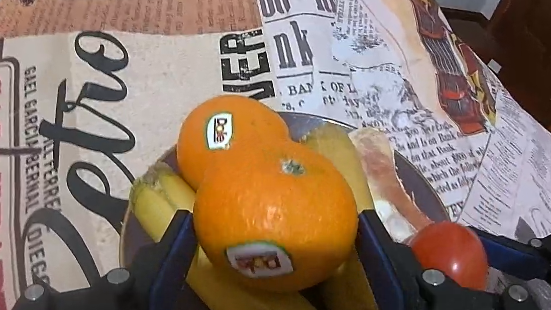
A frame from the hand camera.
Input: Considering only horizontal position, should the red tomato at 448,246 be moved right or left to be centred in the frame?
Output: Left
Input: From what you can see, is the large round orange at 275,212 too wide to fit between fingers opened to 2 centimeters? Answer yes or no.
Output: Yes
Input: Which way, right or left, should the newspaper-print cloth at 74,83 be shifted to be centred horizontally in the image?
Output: Right
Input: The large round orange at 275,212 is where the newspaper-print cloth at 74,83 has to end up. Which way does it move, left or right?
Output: Right
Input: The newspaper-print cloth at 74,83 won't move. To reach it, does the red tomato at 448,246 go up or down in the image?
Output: Up
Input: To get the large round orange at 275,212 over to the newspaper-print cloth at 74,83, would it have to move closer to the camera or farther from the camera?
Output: Farther
